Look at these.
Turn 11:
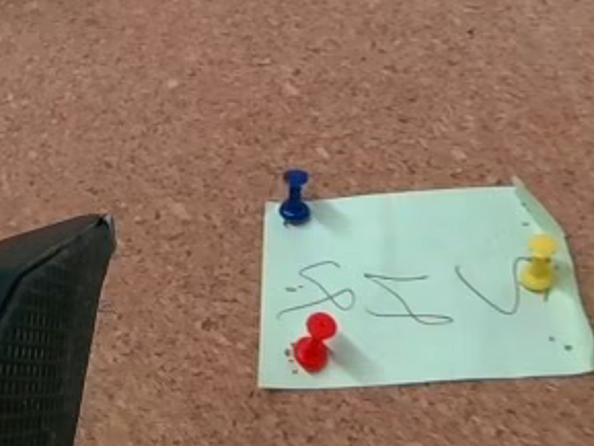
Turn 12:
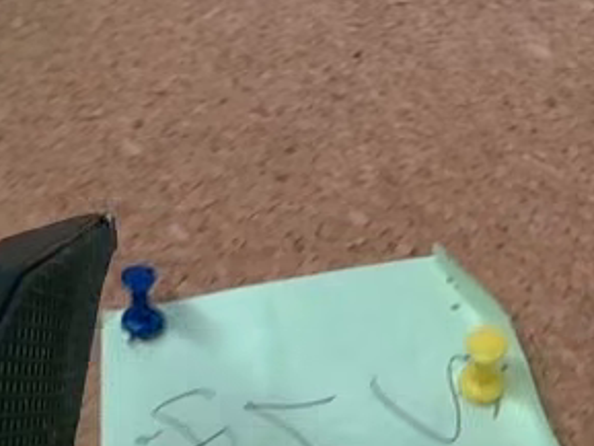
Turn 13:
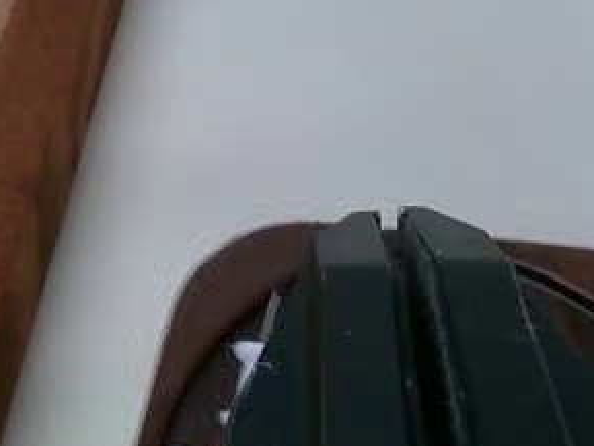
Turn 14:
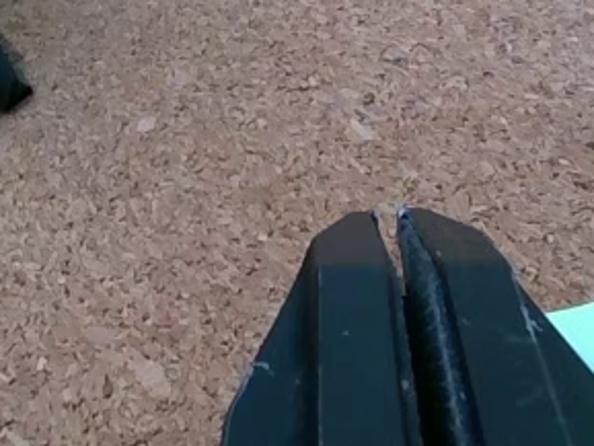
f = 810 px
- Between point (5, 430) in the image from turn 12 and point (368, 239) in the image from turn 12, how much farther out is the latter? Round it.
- By about 3 in.
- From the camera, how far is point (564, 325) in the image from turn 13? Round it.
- Depth: 5 in.
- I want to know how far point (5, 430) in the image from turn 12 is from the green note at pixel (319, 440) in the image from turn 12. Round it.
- ~3 in
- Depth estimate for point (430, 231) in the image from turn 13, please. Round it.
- Around 3 in.
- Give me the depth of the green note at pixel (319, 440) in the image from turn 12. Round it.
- Its depth is about 5 in.
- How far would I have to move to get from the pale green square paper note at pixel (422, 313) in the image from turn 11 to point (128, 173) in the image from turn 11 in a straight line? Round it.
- Around 3 in.
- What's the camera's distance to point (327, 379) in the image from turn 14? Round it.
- It's about 3 in away.
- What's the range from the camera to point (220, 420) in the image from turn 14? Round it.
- Roughly 4 in from the viewpoint.
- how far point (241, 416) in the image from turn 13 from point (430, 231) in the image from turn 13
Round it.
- 1 in
